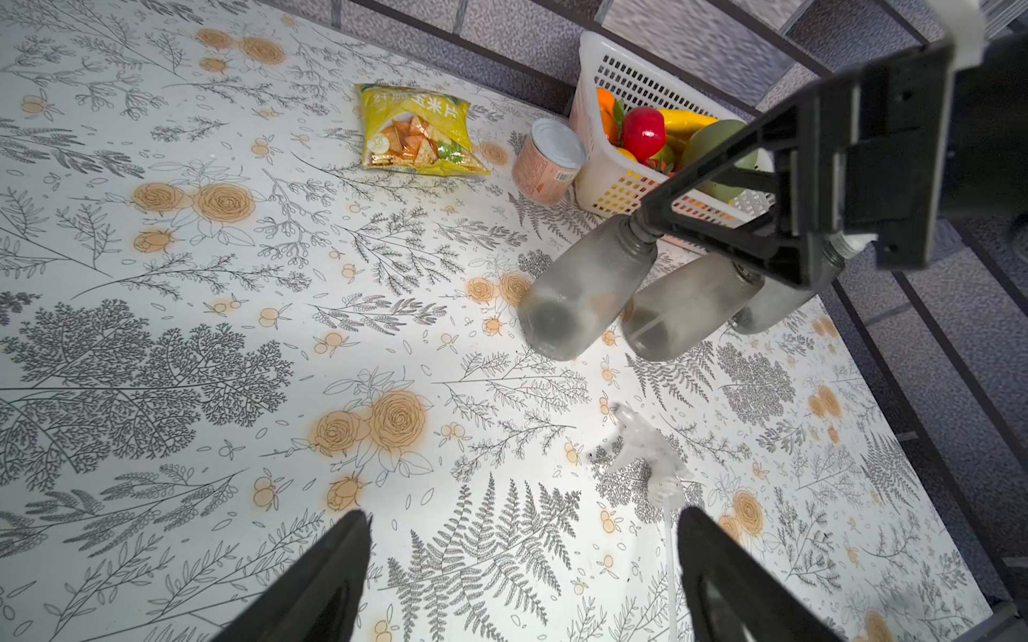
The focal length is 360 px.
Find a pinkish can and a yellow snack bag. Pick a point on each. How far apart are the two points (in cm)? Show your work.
Pinkish can: at (551, 157), depth ≈ 41.2 cm
Yellow snack bag: at (415, 121), depth ≈ 36.4 cm
Difference in the image plane ≈ 14.2 cm
Depth difference = 41.2 - 36.4 = 4.8 cm
Total distance = √(difference in the image plane² + depth difference²) = √(14.2² + 4.8²) = 15.0 cm
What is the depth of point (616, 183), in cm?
42.7
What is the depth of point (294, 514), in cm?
22.5
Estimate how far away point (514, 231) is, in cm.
42.0
